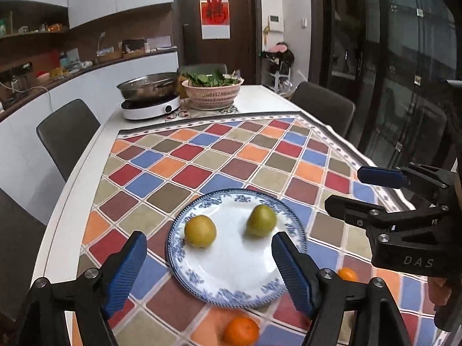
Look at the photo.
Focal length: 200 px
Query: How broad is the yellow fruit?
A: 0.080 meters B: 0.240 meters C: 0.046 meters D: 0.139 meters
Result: C
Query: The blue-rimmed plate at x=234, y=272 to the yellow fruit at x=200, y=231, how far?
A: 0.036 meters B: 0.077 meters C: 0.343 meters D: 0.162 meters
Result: B
